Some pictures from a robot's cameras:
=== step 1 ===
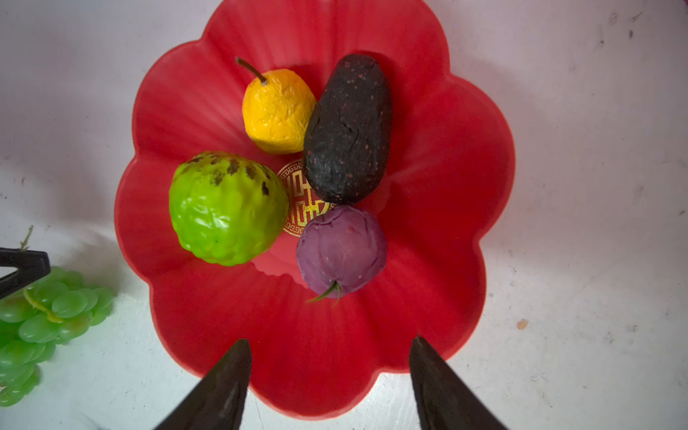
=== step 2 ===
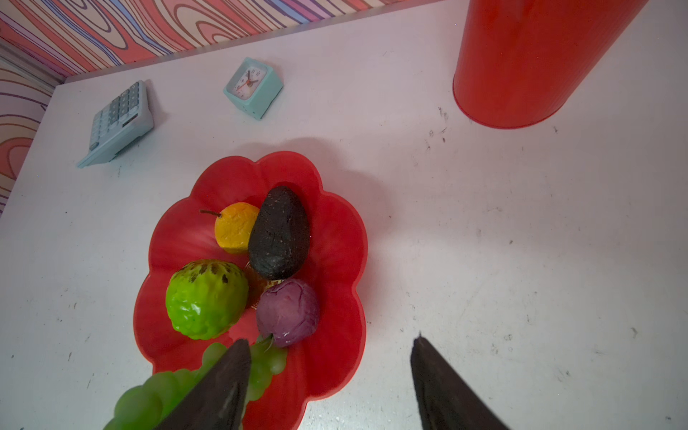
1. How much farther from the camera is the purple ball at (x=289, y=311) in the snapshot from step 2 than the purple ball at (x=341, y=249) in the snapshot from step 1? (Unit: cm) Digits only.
6.6
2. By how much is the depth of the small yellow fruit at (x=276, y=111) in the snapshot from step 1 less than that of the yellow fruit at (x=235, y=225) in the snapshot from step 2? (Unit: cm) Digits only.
9.6
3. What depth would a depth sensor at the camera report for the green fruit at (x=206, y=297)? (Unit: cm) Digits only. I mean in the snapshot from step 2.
21.4
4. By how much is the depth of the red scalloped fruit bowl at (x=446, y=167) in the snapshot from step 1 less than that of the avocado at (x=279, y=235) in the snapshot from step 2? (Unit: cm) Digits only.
6.9
